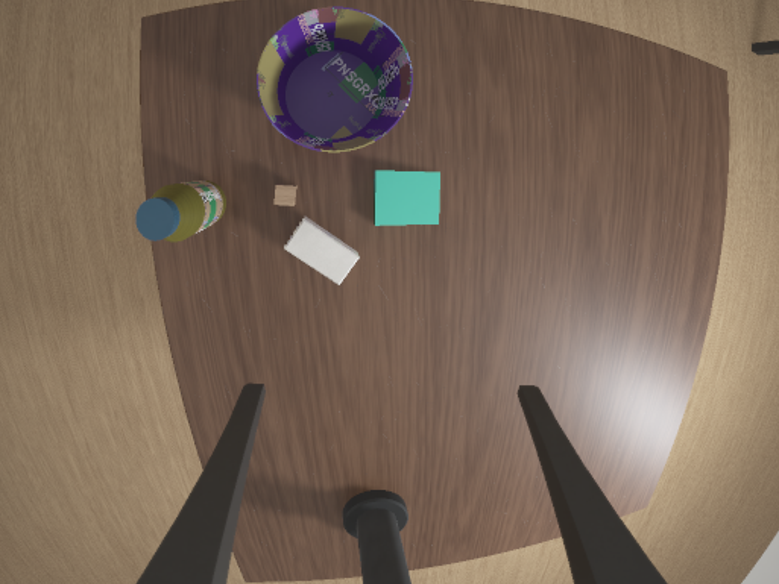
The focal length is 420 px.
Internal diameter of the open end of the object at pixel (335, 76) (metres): 0.120
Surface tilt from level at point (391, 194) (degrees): 11
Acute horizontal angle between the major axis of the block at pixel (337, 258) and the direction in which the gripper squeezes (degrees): 35
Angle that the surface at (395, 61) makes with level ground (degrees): 79
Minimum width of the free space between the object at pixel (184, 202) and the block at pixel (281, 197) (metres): 0.050
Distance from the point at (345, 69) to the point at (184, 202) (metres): 0.201
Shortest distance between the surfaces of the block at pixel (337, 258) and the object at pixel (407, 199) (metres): 0.032
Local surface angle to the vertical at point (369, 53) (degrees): 12
